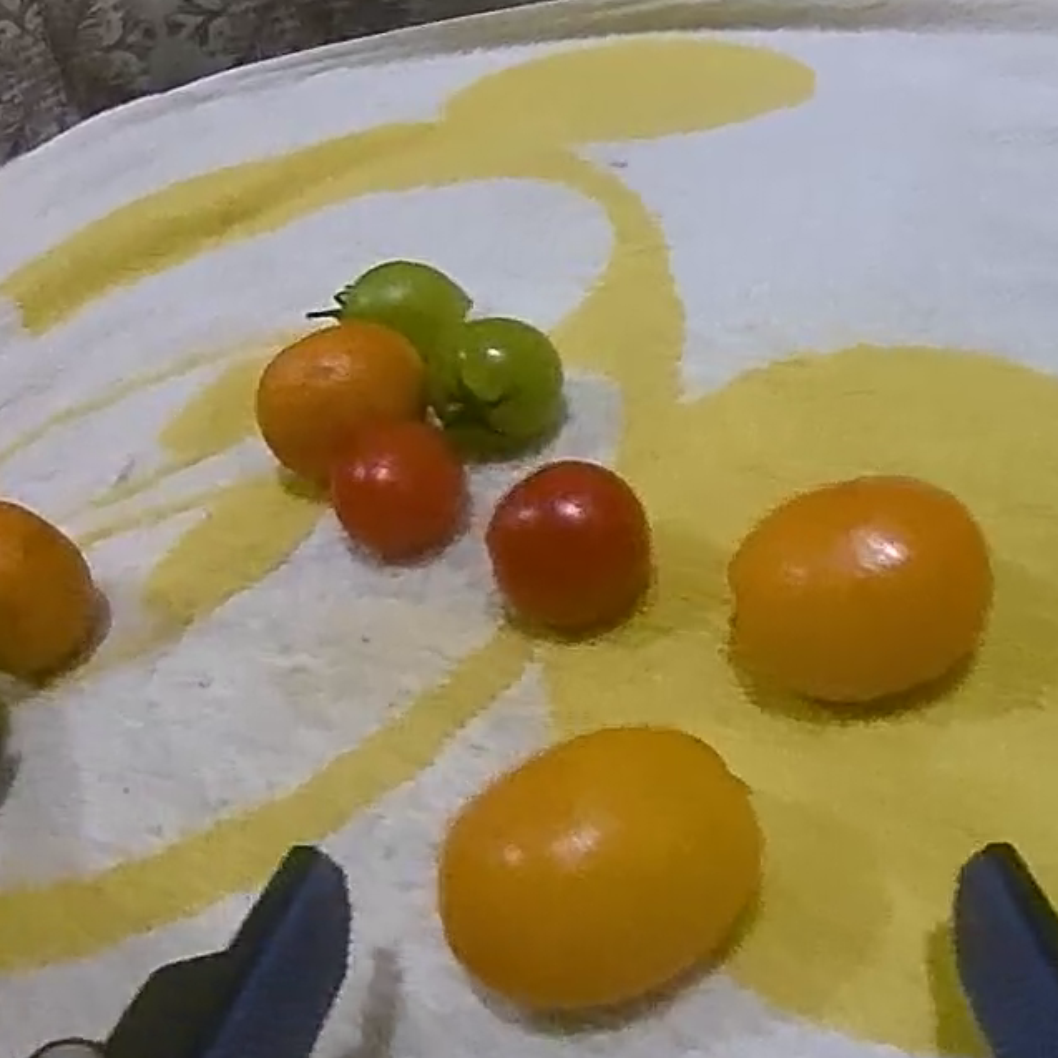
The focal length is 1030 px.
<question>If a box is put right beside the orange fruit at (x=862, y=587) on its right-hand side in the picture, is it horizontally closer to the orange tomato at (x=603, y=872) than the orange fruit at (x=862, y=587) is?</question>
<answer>No</answer>
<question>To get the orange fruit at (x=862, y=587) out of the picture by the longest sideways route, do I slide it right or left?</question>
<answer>Left</answer>
